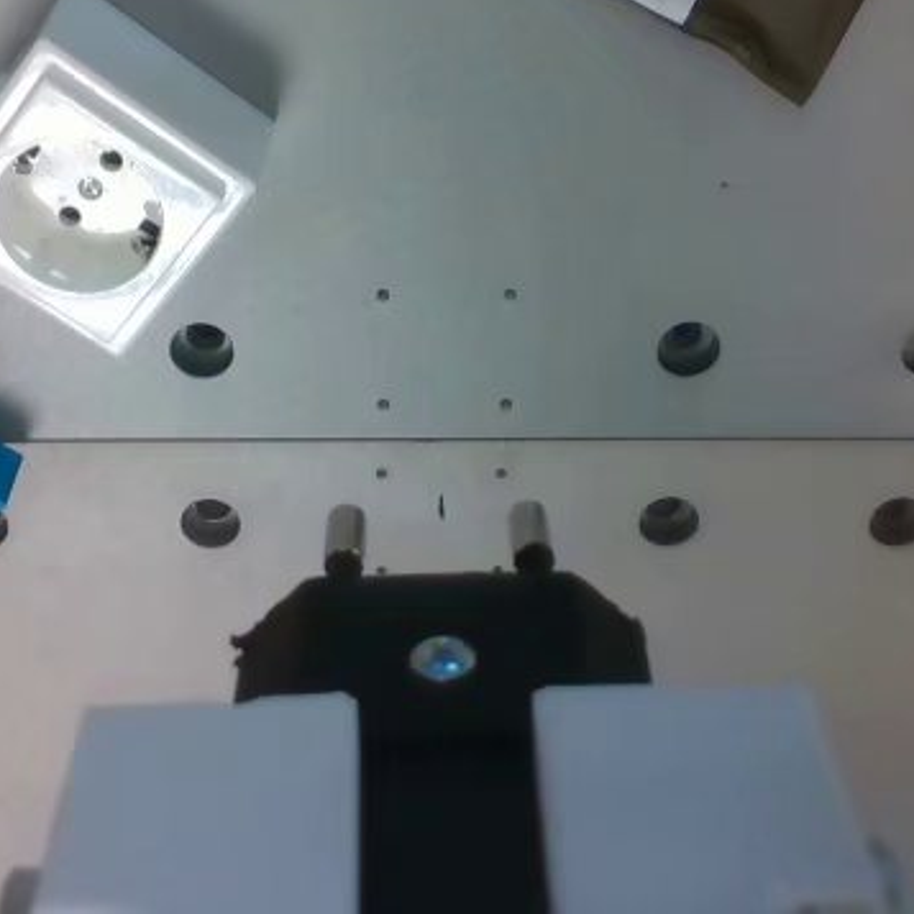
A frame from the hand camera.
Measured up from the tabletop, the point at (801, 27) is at 1 inch.
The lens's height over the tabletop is 15 inches.
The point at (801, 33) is 1 inch above the tabletop.
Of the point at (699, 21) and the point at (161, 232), the point at (161, 232) is higher.
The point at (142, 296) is 2 inches above the tabletop.
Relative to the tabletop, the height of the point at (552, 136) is 0 inches.
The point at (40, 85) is 2 inches above the tabletop.
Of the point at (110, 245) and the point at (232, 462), the point at (232, 462) is lower.
